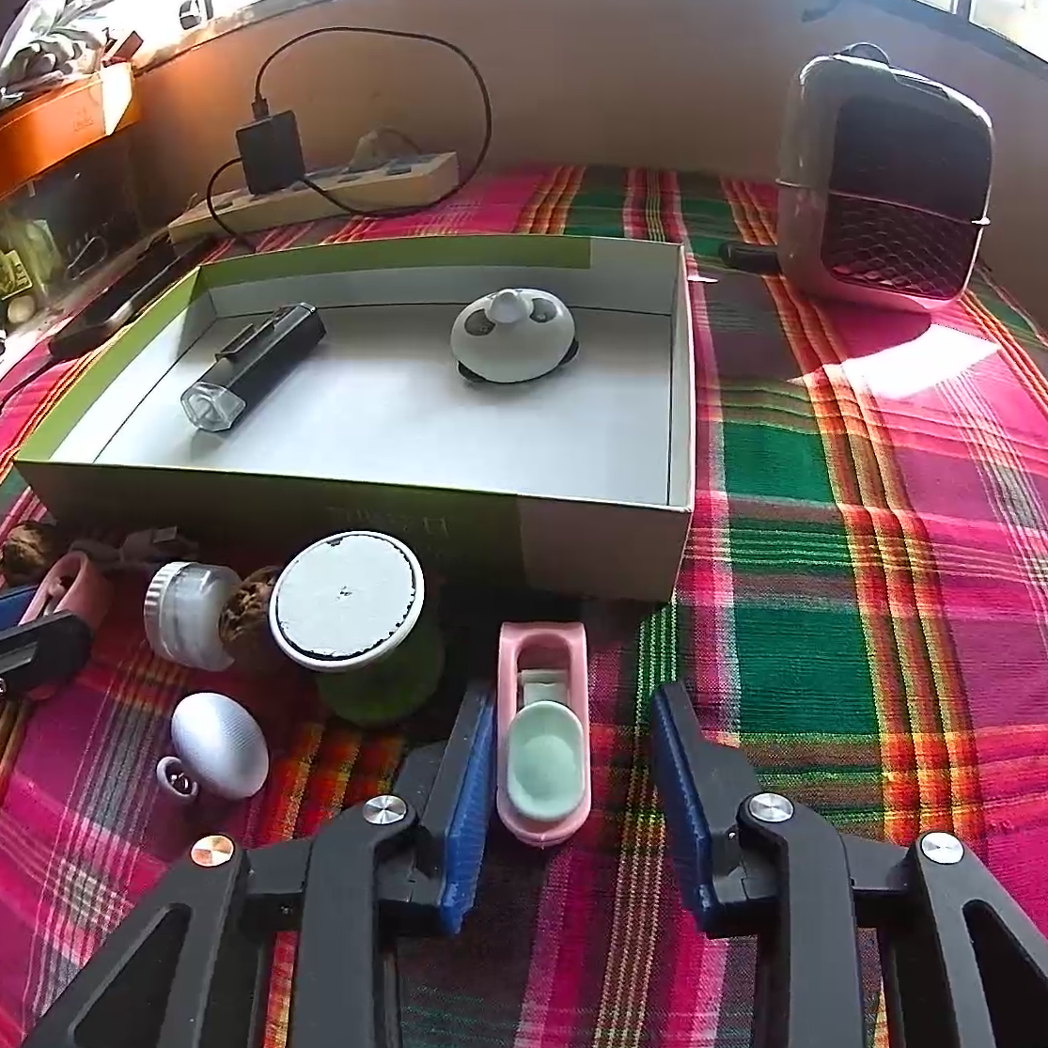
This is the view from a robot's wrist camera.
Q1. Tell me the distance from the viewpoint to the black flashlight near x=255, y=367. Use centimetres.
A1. approximately 18.8 cm

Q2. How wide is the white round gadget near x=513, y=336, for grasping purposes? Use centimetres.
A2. approximately 4.7 cm

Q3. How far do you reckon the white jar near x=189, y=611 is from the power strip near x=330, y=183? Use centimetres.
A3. approximately 38.2 cm

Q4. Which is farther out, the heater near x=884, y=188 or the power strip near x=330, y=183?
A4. the power strip

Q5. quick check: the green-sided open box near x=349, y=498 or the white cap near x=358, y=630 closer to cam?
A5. the white cap

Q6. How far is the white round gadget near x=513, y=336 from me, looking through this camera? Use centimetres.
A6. approximately 19.5 cm

